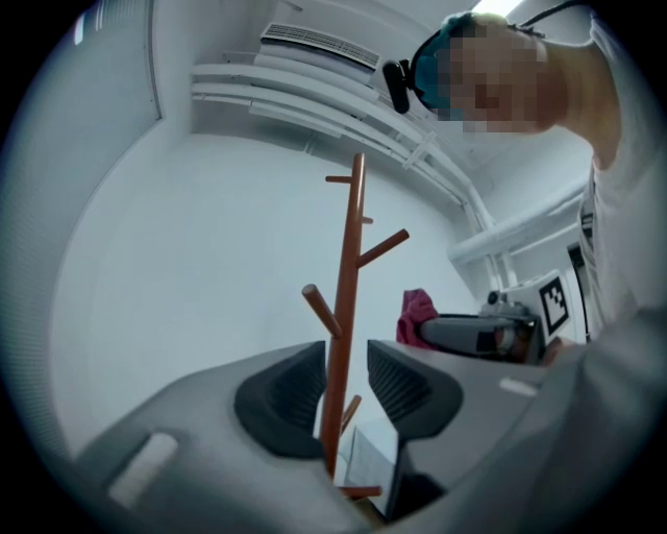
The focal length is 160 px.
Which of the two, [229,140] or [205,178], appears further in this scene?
[229,140]

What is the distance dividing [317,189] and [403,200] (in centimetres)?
97.0

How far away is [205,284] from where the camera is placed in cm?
63.0

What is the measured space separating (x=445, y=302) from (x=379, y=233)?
0.913 meters

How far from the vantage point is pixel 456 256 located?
4.945 ft

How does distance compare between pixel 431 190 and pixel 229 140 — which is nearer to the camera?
pixel 229 140

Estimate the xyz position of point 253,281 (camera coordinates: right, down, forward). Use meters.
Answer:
(-0.429, 0.080, 0.734)

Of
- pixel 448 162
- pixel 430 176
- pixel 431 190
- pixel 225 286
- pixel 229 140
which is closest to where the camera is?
pixel 225 286

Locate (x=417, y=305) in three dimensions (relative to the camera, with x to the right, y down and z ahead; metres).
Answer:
(0.084, 0.043, 0.155)

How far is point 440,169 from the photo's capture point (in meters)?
1.454

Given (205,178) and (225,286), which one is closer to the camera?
(225,286)

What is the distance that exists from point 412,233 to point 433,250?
1.024 ft

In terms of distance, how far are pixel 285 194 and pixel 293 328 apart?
0.836 m

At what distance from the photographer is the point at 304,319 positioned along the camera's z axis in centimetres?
77.2

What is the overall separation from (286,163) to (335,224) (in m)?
0.654

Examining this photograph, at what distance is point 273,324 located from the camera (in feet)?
2.320

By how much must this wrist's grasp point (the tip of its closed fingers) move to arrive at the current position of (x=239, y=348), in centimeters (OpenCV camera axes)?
(-47.0, 33.5, 49.8)

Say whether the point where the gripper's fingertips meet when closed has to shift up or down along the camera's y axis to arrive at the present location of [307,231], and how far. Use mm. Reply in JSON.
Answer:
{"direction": "up", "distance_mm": 266}

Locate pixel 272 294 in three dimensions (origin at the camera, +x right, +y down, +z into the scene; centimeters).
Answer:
(-33.5, 14.9, 75.2)

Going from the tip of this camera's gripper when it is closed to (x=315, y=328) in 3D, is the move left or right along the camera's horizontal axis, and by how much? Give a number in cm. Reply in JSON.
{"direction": "left", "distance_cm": 13.0}

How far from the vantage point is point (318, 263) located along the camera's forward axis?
2.977ft

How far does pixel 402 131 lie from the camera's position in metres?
1.046

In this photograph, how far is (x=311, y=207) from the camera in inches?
40.23

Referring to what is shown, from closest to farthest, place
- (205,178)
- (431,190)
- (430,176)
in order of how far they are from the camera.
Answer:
(205,178)
(430,176)
(431,190)

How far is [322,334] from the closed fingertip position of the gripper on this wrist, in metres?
0.746

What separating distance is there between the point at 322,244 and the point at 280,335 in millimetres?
566

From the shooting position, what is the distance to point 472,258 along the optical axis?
1.409 meters
